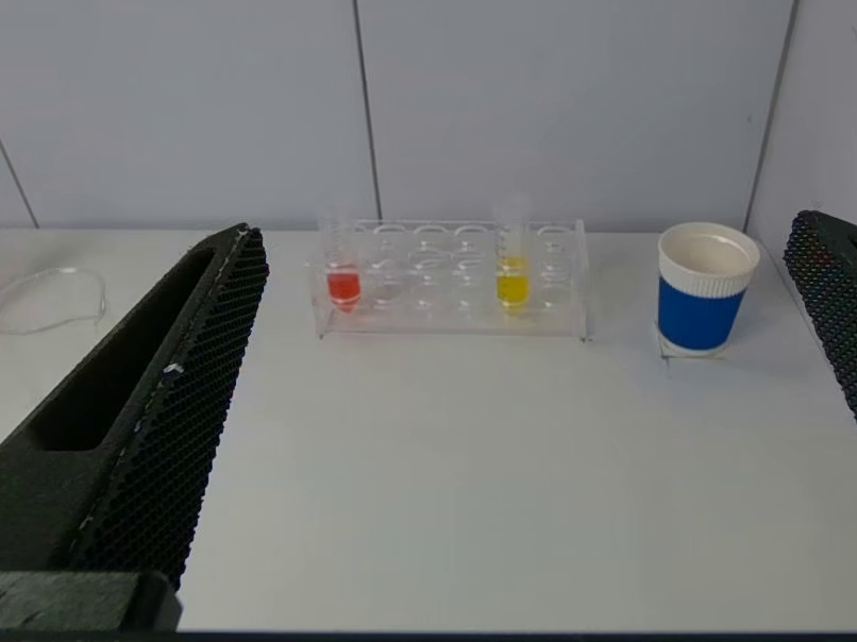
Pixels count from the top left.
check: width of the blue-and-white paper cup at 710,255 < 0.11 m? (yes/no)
Yes
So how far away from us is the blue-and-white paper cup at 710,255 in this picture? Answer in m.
About 0.56 m
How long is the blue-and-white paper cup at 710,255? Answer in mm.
About 108 mm
